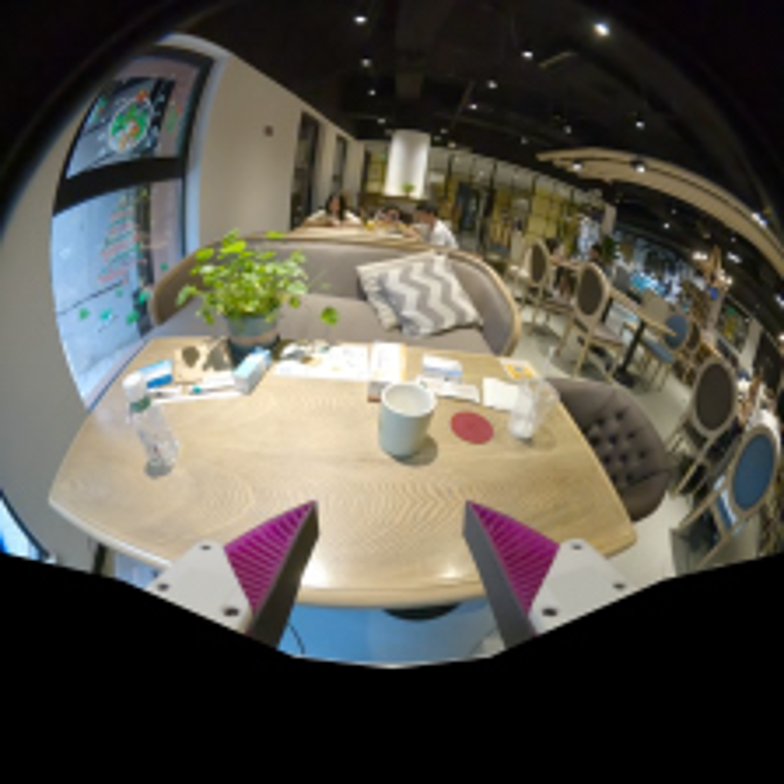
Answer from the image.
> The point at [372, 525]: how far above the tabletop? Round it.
It's 0 centimetres up.
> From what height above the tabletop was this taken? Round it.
The camera is at 38 centimetres.
